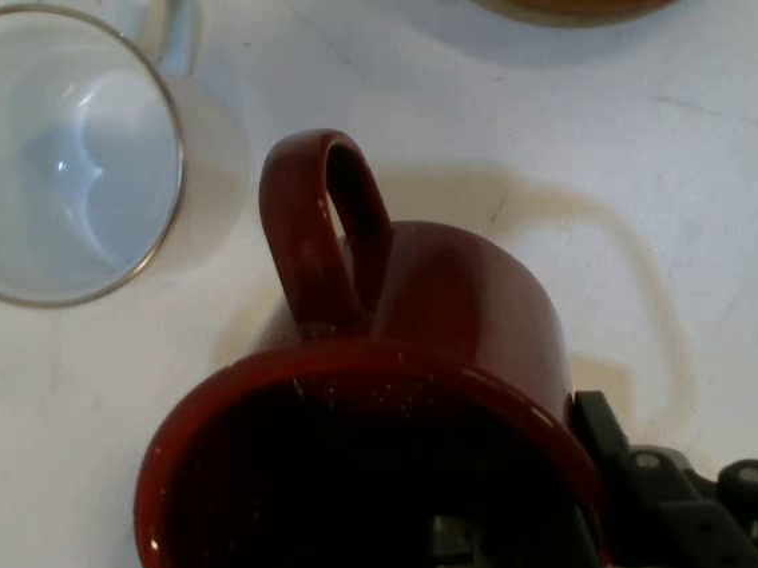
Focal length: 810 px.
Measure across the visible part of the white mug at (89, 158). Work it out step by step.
Physical span ≈ 8.3 cm
Endpoints: (89, 15), (89, 300)
Apparent span = 300 - 15 = 285 px
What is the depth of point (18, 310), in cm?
32.8
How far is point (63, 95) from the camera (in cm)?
30.6
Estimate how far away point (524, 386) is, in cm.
13.0
